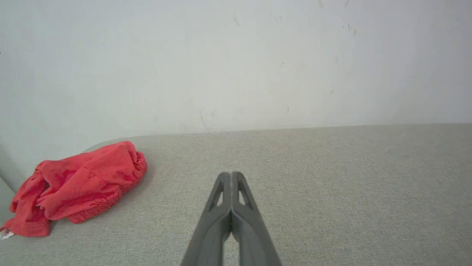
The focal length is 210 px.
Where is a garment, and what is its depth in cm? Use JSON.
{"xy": [77, 186], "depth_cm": 26.7}
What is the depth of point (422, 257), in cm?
22.2
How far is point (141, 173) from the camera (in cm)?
33.0
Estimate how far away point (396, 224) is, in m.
0.253
